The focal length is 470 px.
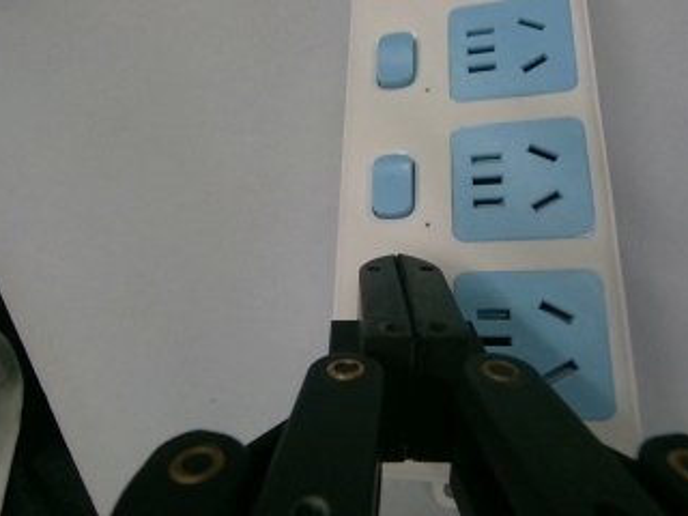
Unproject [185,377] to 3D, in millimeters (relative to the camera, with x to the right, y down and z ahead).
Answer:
(-54, 41, 160)

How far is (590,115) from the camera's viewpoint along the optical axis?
0.395ft

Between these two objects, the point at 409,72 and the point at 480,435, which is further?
the point at 409,72

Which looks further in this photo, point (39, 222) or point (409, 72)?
point (39, 222)

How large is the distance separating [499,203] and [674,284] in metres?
0.058

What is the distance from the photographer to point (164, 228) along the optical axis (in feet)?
0.593

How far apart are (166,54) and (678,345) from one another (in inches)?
8.73

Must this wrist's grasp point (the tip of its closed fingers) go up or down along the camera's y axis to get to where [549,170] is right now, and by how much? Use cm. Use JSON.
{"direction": "up", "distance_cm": 2.9}

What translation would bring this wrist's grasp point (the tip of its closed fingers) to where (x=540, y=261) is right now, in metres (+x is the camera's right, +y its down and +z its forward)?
(0.038, -0.006, 0.000)

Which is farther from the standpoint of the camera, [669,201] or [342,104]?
[342,104]

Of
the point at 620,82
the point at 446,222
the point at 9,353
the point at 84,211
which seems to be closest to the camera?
the point at 446,222

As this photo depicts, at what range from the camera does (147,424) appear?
15.9cm

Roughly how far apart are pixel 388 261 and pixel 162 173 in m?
0.122

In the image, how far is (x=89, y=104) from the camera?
21.2 centimetres

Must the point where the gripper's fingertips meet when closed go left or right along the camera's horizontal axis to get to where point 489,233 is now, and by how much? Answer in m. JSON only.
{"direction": "right", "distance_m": 0.027}

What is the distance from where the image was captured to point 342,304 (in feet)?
0.336

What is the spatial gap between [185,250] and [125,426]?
6.5 cm

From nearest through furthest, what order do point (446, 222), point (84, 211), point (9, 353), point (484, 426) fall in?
point (484, 426) → point (446, 222) → point (84, 211) → point (9, 353)

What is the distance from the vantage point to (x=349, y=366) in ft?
0.232

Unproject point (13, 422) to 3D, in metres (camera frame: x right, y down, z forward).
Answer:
(-0.202, 0.101, 0.286)

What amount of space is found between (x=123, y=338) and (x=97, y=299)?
21 millimetres

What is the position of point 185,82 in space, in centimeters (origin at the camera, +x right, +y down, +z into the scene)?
(-6.8, -7.5, 20.1)

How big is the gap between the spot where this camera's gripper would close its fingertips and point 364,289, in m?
0.026

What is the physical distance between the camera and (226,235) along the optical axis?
17.2 cm

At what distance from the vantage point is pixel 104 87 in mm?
213

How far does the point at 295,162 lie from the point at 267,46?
58 millimetres

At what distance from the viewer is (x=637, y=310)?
0.132 meters
